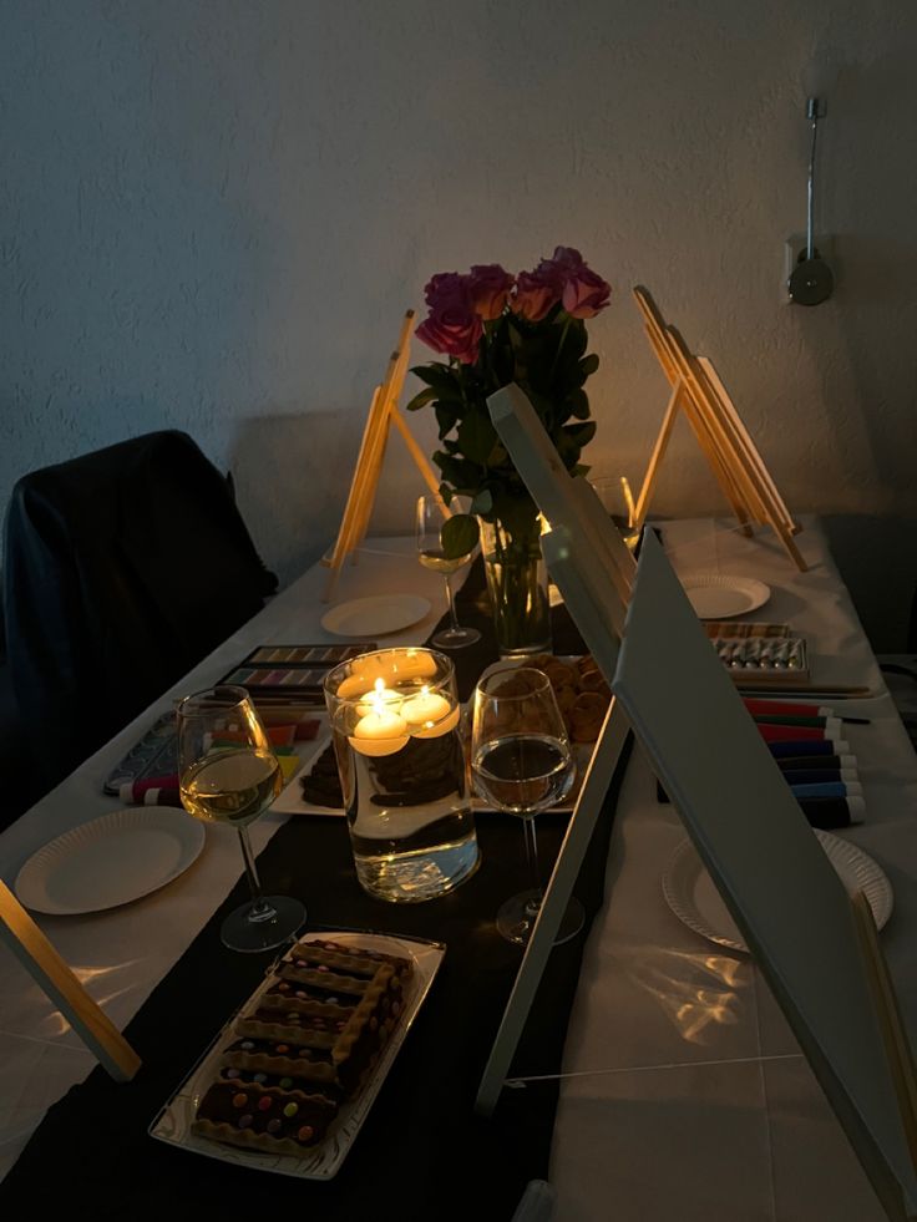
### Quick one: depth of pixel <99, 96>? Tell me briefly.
The z-distance from the camera to pixel <99, 96> is 2.23 metres.

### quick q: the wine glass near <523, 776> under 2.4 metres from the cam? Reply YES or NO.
YES

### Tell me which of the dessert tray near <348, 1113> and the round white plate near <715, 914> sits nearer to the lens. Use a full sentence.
Of the dessert tray near <348, 1113> and the round white plate near <715, 914>, the shallower in depth is the dessert tray.

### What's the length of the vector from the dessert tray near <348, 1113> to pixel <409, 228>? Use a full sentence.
Measured in 3D, the distance from the dessert tray near <348, 1113> to pixel <409, 228> is 1.51 metres.

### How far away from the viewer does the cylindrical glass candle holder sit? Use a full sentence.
In this image, the depth of the cylindrical glass candle holder is roughly 1.18 metres.

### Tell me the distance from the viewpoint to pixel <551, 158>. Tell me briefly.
From the lens, pixel <551, 158> is about 2.11 metres away.

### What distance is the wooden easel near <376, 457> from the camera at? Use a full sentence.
The wooden easel near <376, 457> lies at roughly 2.03 metres from the camera.

